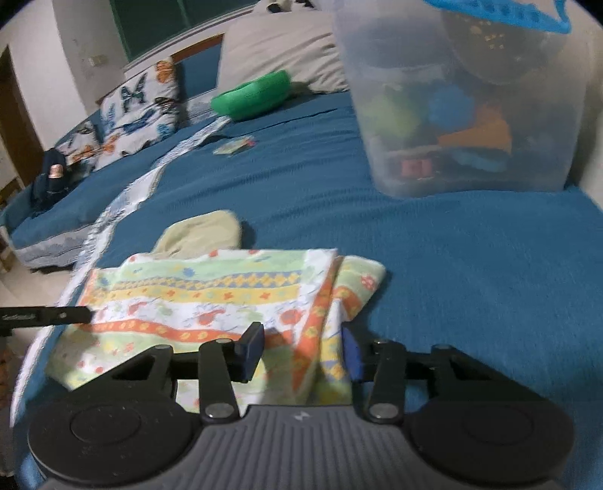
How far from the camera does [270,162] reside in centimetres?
39.5

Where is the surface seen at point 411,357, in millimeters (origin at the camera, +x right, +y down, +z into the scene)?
(37, 32, 85)

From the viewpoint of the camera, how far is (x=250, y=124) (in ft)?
2.233

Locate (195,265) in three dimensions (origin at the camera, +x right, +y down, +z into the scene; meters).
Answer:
(-0.094, 0.003, 0.237)

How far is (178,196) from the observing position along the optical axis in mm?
400

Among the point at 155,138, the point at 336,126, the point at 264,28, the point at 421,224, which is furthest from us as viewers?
the point at 155,138

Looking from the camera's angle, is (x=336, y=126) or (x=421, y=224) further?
(x=336, y=126)

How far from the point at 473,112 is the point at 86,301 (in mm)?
445

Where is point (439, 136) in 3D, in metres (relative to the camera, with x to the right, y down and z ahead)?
(0.127, -0.115, 0.216)

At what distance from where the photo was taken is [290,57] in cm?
82.8

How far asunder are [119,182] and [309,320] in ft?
3.122

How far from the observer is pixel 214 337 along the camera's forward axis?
0.173m

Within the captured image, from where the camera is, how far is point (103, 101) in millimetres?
1143

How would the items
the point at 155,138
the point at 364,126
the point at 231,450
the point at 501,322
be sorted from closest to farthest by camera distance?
1. the point at 231,450
2. the point at 501,322
3. the point at 364,126
4. the point at 155,138

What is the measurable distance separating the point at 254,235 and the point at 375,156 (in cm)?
14.4

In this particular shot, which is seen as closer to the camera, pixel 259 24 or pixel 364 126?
pixel 364 126

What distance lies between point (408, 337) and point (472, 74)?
217 mm

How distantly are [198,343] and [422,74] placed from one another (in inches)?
10.63

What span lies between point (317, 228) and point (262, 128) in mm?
456

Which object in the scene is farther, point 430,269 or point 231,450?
point 430,269

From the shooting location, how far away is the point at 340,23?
17.3 centimetres

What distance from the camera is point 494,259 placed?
6.96 inches

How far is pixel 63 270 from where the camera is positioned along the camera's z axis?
3.853ft
